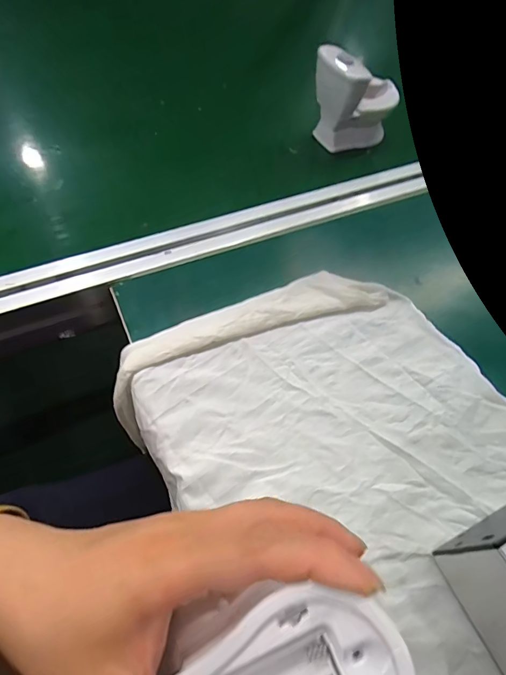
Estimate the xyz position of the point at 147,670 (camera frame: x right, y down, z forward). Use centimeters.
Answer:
(-4.0, 12.7, 15.9)

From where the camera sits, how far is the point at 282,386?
0.338m

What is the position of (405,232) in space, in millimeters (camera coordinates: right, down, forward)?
(490, -335, 1336)

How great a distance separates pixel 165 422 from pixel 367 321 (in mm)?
194

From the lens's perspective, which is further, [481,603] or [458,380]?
[458,380]

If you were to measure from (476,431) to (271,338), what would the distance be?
17.9 centimetres

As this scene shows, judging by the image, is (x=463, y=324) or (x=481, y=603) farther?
(x=463, y=324)

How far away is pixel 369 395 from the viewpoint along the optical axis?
34.0 centimetres

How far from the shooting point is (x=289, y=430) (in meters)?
0.319

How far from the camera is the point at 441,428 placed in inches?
12.97

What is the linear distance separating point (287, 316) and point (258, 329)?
0.092 feet

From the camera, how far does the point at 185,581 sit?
0.526 feet

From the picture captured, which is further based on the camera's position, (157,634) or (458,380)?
(458,380)

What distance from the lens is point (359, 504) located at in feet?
0.977

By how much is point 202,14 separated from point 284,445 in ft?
3.371

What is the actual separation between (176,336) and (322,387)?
4.97 inches

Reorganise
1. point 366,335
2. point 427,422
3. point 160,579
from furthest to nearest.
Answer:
point 366,335, point 427,422, point 160,579

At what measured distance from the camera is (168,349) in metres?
0.341

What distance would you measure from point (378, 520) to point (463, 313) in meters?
1.523

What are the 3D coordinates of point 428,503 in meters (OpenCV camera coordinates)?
(0.127, 0.120, 0.302)

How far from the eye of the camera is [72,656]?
0.155 metres

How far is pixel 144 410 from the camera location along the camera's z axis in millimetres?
324

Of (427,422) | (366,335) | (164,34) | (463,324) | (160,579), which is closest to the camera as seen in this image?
(160,579)
